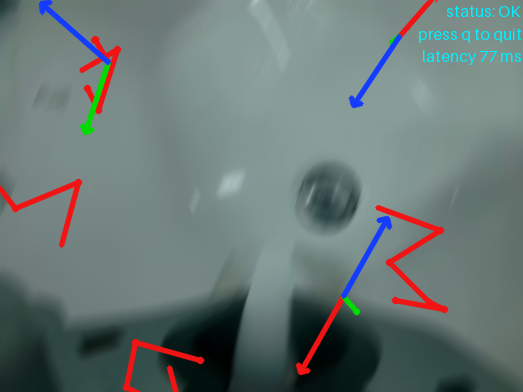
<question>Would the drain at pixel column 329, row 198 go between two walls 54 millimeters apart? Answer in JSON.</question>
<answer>{"result": false}</answer>
